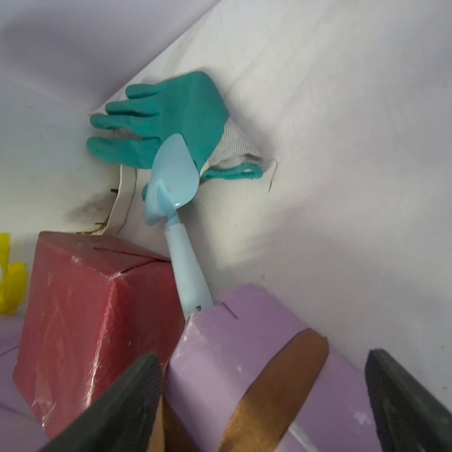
Prompt: Compute the lateral displacement of the brown ribbon located at (275, 396) from the center of the fingertips.
Response: Right: 6 millimeters

Prompt: is the small lilac gift box located at (220, 344) on the gripper's right side
(yes/no)
Response: No

Prompt: What's the forward offset of the small lilac gift box located at (220, 344) from the fingertips along the tool axis?
Response: 20 millimeters

